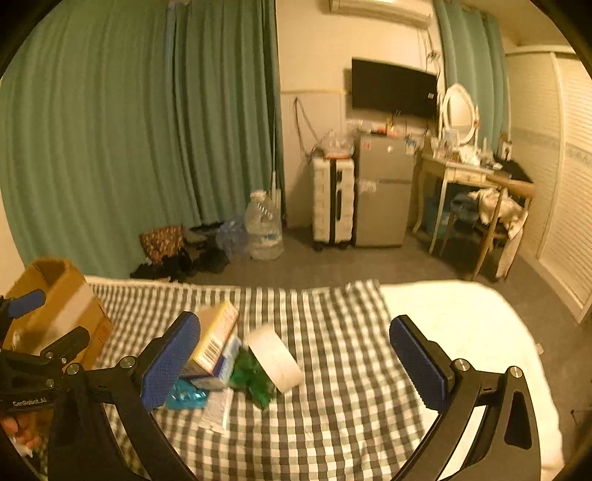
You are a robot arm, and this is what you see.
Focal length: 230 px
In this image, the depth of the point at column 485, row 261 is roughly 130 centimeters.
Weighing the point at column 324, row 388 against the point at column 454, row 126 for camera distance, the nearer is the point at column 324, row 388.
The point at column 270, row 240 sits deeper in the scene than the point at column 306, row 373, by 124 centimeters.
